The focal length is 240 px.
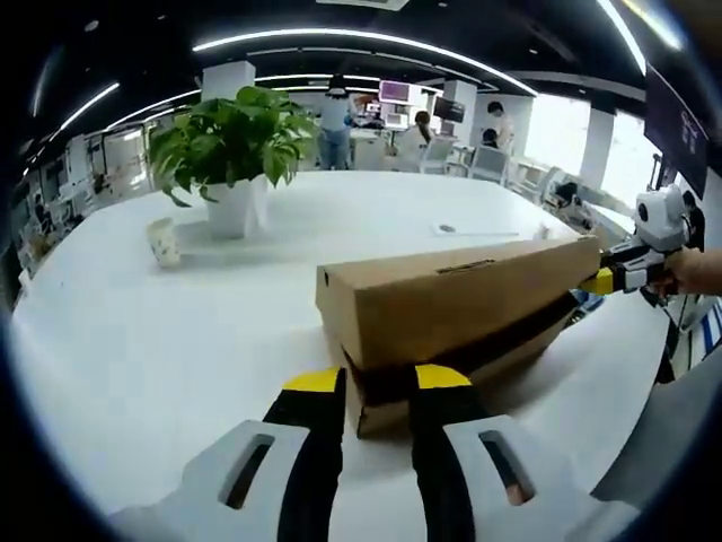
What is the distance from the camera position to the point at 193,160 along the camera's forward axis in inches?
11.44

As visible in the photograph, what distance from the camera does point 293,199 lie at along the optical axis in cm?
65.4

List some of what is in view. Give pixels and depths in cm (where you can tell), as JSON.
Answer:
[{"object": "paper cup", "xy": [165, 241]}, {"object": "potted plant", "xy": [231, 147], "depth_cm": 32.1}, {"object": "white table", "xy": [135, 361]}]

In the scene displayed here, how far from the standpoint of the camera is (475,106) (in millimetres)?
5395

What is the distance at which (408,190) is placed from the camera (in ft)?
2.67

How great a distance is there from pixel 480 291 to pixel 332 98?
274.0cm

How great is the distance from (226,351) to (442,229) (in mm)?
507

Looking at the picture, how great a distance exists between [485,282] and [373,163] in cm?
315.3

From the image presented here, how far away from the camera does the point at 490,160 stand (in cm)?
244.9

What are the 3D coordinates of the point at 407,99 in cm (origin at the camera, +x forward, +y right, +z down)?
(282.3, 52.1, -231.0)

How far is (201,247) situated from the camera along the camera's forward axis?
1.336 ft

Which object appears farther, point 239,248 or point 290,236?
point 290,236

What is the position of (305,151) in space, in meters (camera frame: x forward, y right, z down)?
(0.470, -0.145, -0.240)

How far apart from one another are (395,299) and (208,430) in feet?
0.76

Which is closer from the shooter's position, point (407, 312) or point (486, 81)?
point (407, 312)

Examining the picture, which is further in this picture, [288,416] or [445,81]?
[445,81]

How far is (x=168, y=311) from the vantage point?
26.1 centimetres

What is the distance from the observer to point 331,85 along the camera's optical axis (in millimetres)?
2132
